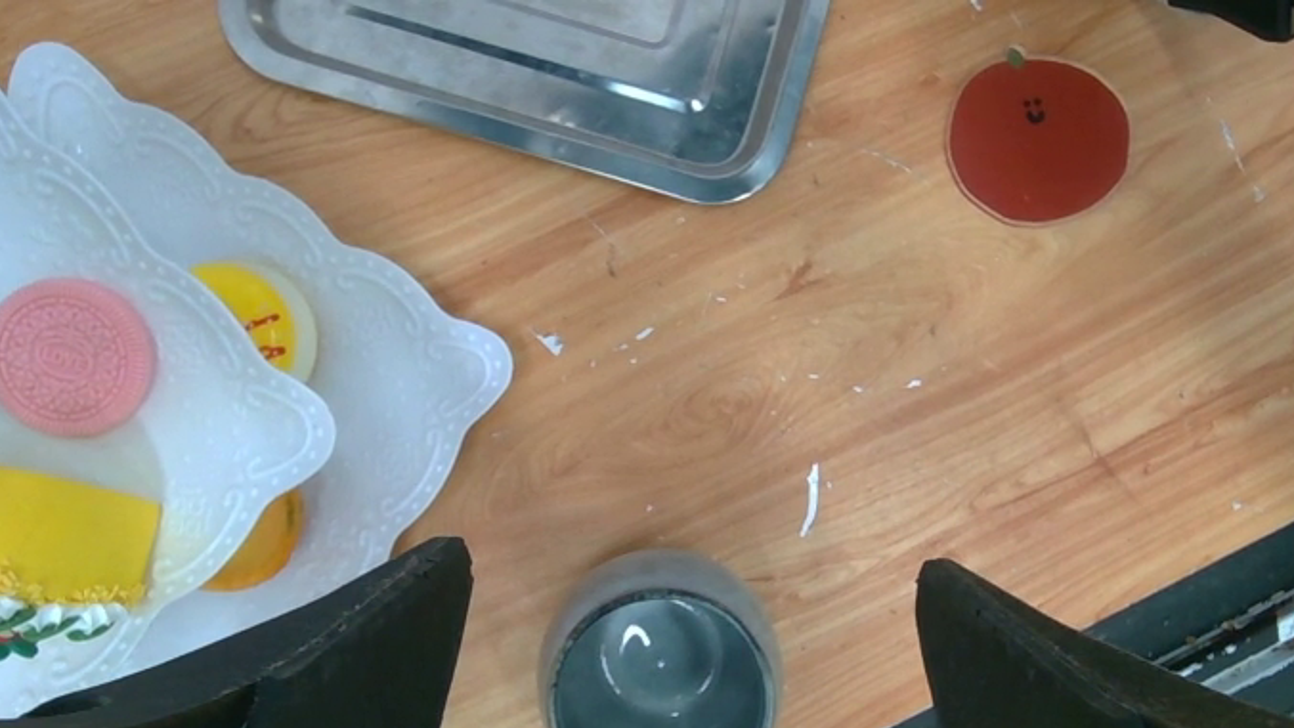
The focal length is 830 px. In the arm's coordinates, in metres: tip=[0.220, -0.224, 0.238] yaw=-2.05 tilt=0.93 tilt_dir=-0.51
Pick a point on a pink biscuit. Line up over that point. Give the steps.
Pink biscuit: at (69, 352)
Where the gripper would land: (675, 537)
Gap right in the picture ≈ -0.173 m
Gap up in the picture ≈ 0.052 m
Picture right, in the arm's axes = (cos(yaw), sin(yaw)) = (cos(-2.05), sin(-2.05)) = (-0.461, -0.887)
Picture up, in the arm's axes = (-sin(yaw), cos(yaw)) = (0.887, -0.461)
Move = gap right * picture right + gap up * picture up = -0.173 * (-0.461, -0.887) + 0.052 * (0.887, -0.461) = (0.126, 0.129) m
New position = tip + move = (0.220, -0.224) + (0.126, 0.129) = (0.346, -0.095) m
Length of the move = sqrt(0.126^2 + 0.129^2) = 0.180 m
Lined up already (within 0.02 m)? 0.180 >= 0.02, so no
